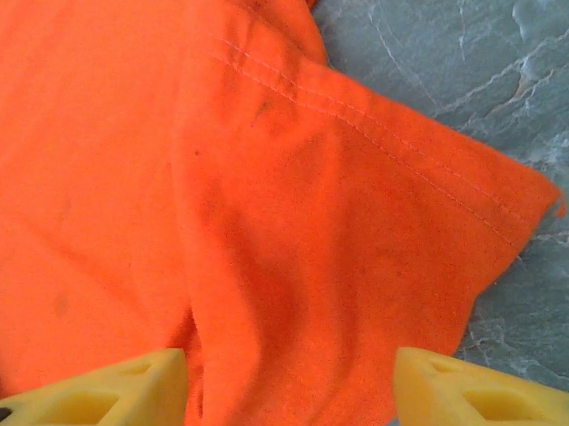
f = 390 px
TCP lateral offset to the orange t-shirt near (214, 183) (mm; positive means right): -26
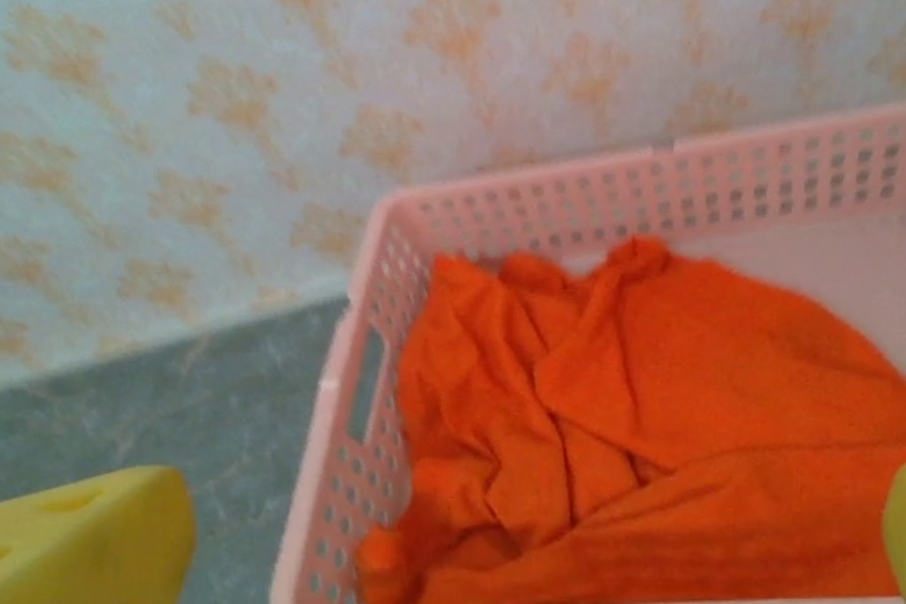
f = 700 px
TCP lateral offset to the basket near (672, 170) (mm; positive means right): +81
